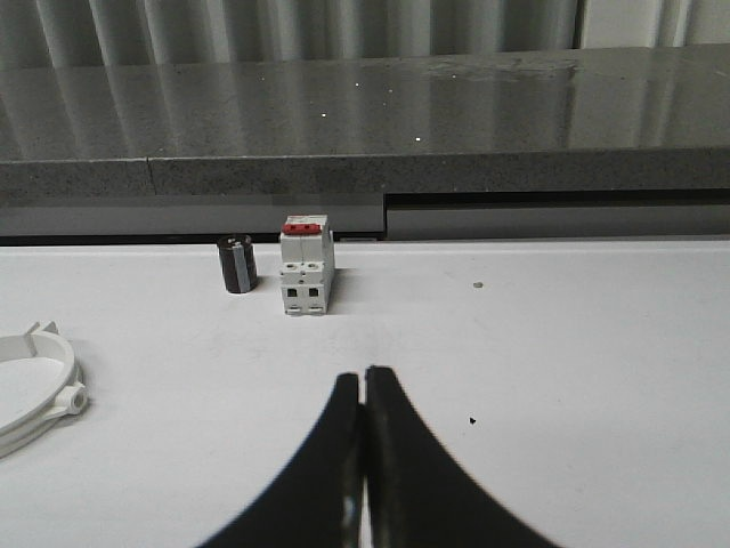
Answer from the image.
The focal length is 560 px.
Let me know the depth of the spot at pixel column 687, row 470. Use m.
0.313
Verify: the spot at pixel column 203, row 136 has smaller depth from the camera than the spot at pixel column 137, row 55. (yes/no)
yes
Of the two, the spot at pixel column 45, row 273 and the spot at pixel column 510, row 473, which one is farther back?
spot at pixel column 45, row 273
